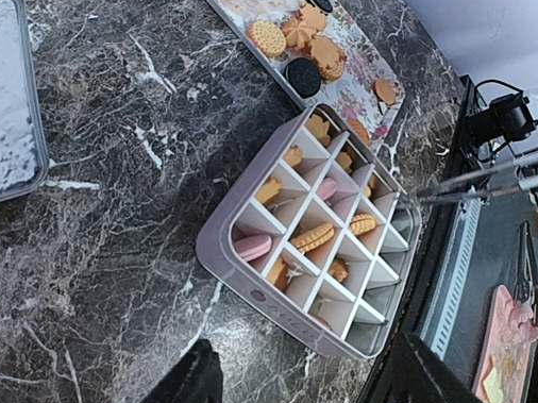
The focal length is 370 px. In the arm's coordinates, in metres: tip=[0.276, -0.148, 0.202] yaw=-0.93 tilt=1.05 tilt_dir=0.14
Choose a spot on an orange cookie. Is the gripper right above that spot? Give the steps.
Orange cookie: at (264, 34)
Where the gripper would land: (138, 327)
Gap right in the picture ≈ 0.083 m
Gap up in the picture ≈ 0.301 m
Picture right, in the arm's axes = (cos(yaw), sin(yaw)) = (cos(-0.93), sin(-0.93)) = (0.598, -0.802)
Picture up, in the arm's axes = (-sin(yaw), cos(yaw)) = (0.802, 0.598)
Move = gap right × picture right + gap up × picture up = 0.083 × (0.598, -0.802) + 0.301 × (0.802, 0.598) = (0.291, 0.113) m
Target = tip + move = (0.276, -0.148) + (0.291, 0.113) = (0.567, -0.035) m
Distance to move = √(0.291² + 0.113²) = 0.312 m
Lined up (within 0.02 m)? 0.312 ≥ 0.02, so no
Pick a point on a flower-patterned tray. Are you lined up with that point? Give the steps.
Flower-patterned tray: at (349, 95)
Where the gripper would land: (138, 327)
Gap right in the picture ≈ 0.225 m
Gap up in the picture ≈ 0.286 m
Picture right, in the arm's axes = (cos(yaw), sin(yaw)) = (cos(-0.93), sin(-0.93)) = (0.598, -0.802)
Picture up, in the arm's axes = (-sin(yaw), cos(yaw)) = (0.802, 0.598)
Move = gap right × picture right + gap up × picture up = 0.225 × (0.598, -0.802) + 0.286 × (0.802, 0.598) = (0.364, -0.009) m
Target = tip + move = (0.276, -0.148) + (0.364, -0.009) = (0.640, -0.157) m
Distance to move = √(0.364² + (-0.009)²) = 0.364 m
Lined up (within 0.02 m)? 0.364 ≥ 0.02, so no
